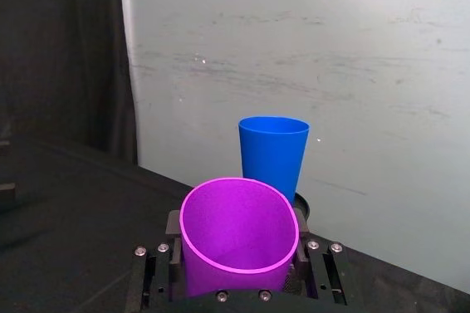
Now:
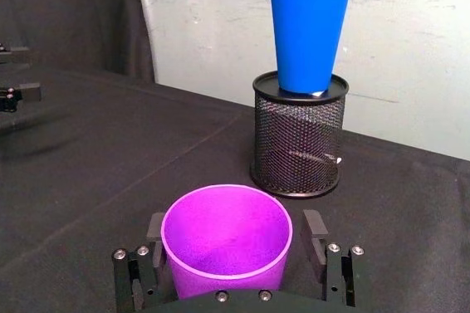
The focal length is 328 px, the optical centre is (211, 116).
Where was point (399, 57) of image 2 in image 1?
[367, 153]
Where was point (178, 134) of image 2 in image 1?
[151, 230]
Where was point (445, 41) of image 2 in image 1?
[408, 142]
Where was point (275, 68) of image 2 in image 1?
hidden
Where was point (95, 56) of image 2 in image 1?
[79, 125]
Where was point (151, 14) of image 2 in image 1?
[138, 87]
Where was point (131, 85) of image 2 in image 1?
[110, 166]
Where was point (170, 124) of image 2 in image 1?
[144, 217]
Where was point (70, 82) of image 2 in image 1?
[50, 158]
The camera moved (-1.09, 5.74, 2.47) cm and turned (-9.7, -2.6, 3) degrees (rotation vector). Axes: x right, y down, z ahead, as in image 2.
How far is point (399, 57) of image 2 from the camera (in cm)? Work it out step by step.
Same point in image 1: (367, 153)
Lens distortion: small
Corrected for the turn = (367, 153) rotated by (9.7, 2.6, -3) degrees = (386, 89)
Parallax in y = 89 − 57 = 32 px
Pixels from centre = 89 − 116 = -27 px
Depth = (focal length × move down − pixels from centre × move ahead) / parallax = (328 × 5.74 − (-27) × 2.47) / 32 = (1882.72 − (-66.69)) / 32 = 1949.41 / 32 = 60.9 cm
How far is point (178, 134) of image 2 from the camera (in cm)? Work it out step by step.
Same point in image 1: (151, 230)
Lens distortion: small
Corrected for the turn = (151, 230) rotated by (9.7, 2.6, -3) degrees = (173, 173)
Parallax in y = 173 − 134 = 39 px
Pixels from centre = 173 − 116 = 57 px
Depth = (focal length × move down − pixels from centre × move ahead) / parallax = (328 × 5.74 − 57 × 2.47) / 39 = (1882.72 − 140.79) / 39 = 1741.93 / 39 = 44.7 cm
